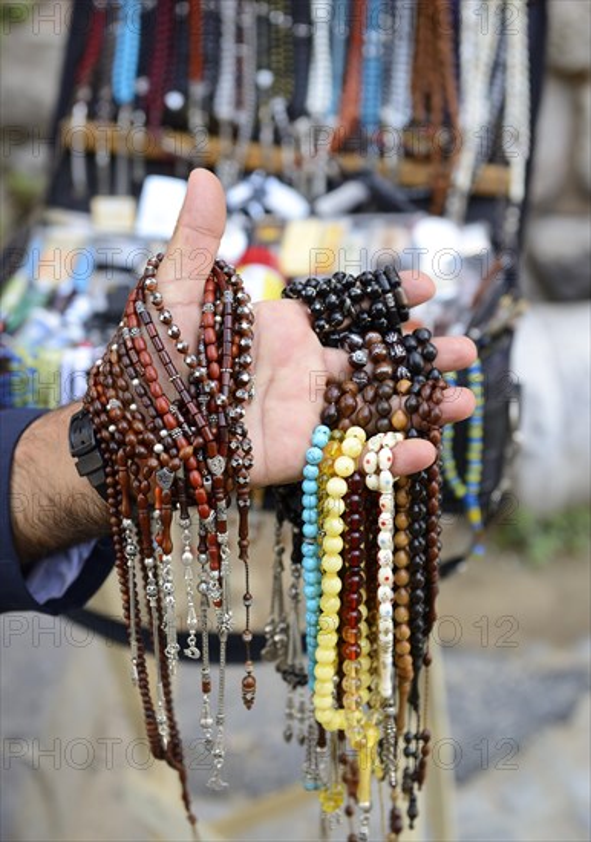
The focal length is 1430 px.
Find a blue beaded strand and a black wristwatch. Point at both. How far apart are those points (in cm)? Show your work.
Blue beaded strand: pixel (311, 544), depth ≈ 80.1 cm
Black wristwatch: pixel (88, 450), depth ≈ 81.0 cm
Gap across the image ≈ 13.7 cm
Depth gap = 81.0 − 80.1 = 0.9 cm
Distance = √(gap across the image² + depth gap²) = √(13.7² + 0.9²) = 13.7 cm
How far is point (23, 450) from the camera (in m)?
0.874
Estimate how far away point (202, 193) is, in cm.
78.3
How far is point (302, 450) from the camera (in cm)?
80.6
